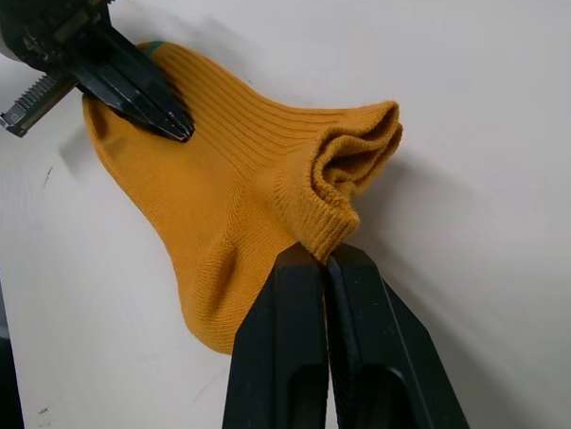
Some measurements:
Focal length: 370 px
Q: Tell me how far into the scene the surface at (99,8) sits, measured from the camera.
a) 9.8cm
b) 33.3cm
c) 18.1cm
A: c
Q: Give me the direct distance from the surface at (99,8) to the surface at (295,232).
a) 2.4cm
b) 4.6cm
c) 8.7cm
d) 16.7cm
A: d
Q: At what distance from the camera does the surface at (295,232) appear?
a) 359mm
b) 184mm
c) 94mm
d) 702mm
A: c
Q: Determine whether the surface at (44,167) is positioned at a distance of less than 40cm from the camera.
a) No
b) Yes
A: b
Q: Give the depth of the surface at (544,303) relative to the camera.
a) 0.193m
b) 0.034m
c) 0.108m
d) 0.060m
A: c
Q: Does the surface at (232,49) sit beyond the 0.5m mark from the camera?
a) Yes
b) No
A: b
